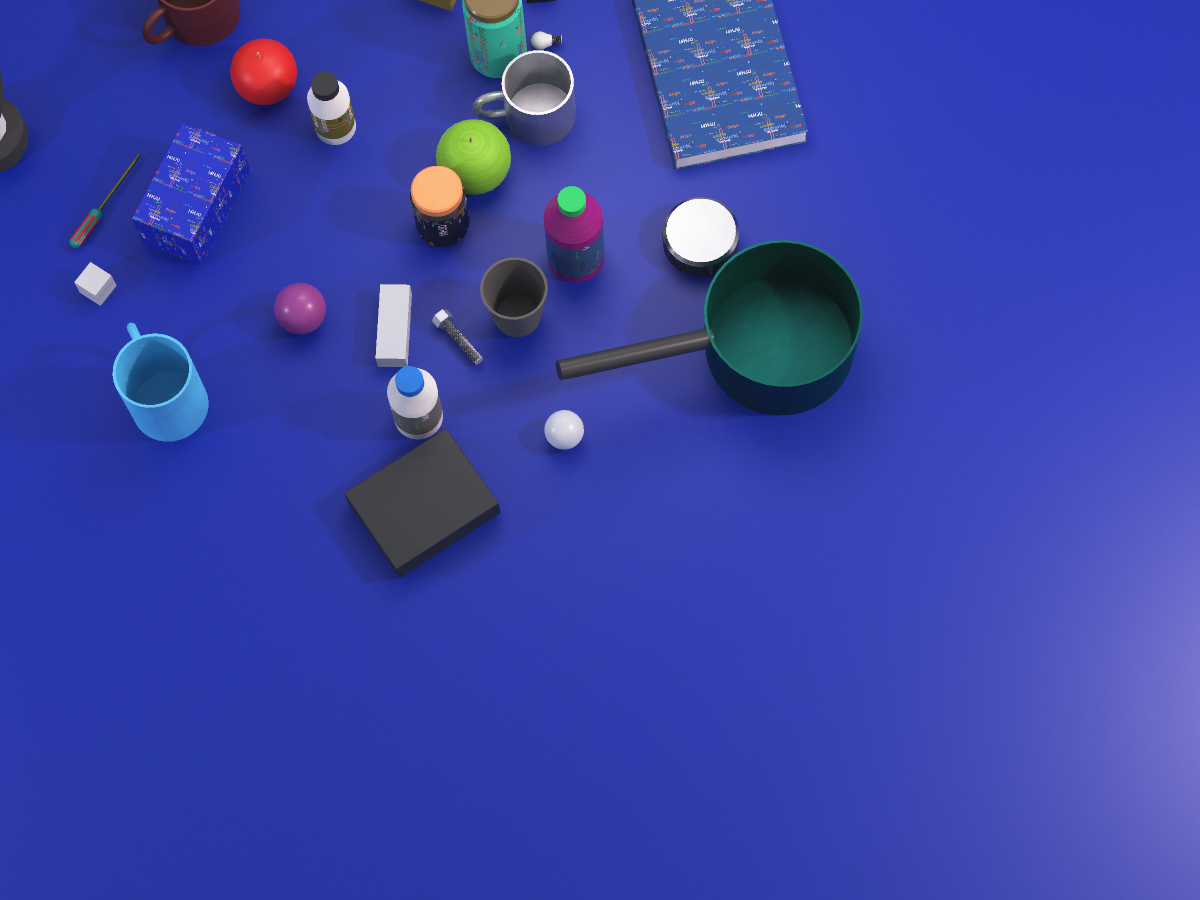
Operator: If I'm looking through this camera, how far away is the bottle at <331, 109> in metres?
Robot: 2.88
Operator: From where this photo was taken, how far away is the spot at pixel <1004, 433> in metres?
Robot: 2.82
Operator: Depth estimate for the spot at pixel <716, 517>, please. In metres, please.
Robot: 2.80
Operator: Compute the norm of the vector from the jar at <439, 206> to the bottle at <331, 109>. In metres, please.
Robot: 0.18
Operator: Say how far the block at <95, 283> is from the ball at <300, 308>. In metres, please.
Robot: 0.24
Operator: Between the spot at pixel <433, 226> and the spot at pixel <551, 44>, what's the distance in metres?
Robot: 0.28
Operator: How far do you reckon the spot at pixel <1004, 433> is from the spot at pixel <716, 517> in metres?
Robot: 0.33
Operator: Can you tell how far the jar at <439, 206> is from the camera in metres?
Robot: 2.82
